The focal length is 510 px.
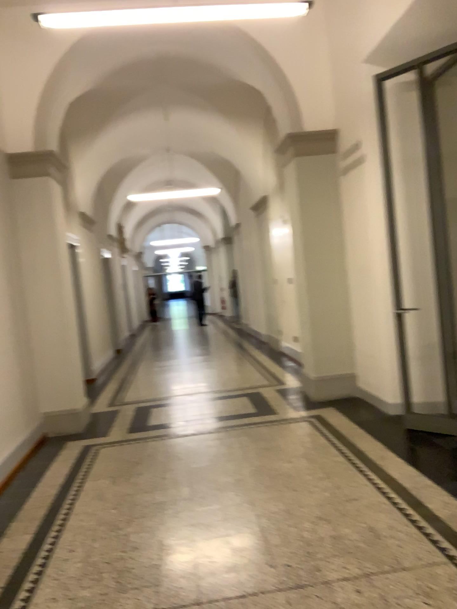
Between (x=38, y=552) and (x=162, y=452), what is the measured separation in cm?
170

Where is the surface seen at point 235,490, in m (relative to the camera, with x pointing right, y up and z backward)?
(0.04, -1.31, -3.59)

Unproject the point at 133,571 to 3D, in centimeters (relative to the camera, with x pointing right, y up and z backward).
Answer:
(-50, -140, -267)

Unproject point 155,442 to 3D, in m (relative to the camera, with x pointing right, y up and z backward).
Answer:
(-0.71, -1.33, -4.89)

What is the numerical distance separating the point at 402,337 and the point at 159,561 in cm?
291

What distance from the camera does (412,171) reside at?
4.69 metres

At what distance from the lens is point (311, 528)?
9.60 ft

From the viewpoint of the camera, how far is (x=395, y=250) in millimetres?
4527

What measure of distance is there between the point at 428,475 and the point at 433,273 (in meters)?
1.91

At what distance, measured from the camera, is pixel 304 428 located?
16.0 feet

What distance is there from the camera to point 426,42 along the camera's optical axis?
13.2 ft

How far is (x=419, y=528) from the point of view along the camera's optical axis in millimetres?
2828

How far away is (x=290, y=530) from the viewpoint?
9.60 ft

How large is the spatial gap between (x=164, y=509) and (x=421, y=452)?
78.4 inches

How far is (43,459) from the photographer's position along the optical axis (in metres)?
4.63

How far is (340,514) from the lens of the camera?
3.07 metres
